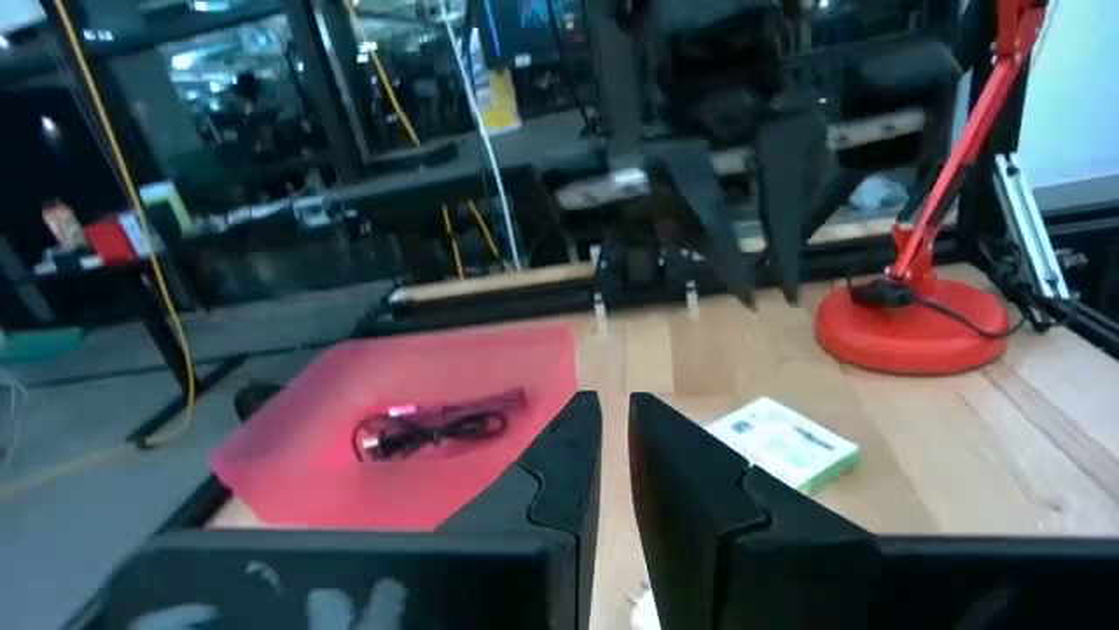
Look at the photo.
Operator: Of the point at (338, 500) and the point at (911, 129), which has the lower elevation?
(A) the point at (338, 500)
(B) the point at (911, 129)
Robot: A
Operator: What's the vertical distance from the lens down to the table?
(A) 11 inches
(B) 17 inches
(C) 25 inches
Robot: A
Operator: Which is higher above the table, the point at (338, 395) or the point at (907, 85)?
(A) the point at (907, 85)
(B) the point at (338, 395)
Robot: A
